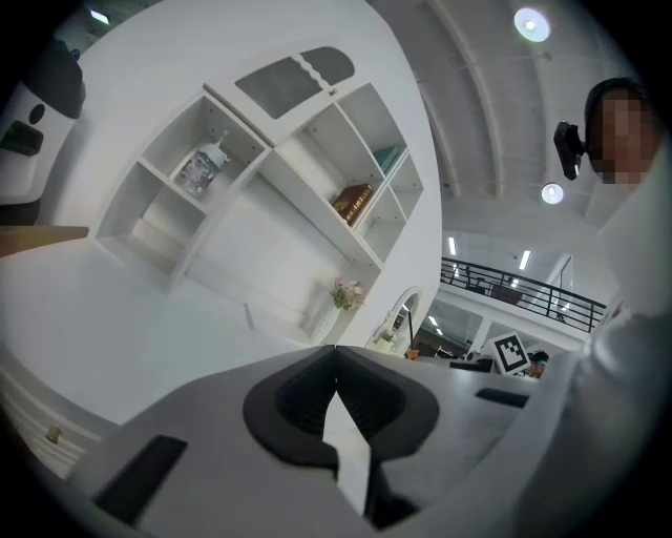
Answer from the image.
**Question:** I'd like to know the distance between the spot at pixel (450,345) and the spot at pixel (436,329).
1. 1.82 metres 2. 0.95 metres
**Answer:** 2

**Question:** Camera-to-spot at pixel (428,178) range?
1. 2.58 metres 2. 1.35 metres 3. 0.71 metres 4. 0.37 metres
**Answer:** 2

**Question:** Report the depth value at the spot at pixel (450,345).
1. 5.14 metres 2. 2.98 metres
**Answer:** 1

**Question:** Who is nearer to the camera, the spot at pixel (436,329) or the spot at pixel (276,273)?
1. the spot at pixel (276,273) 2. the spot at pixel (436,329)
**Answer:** 1

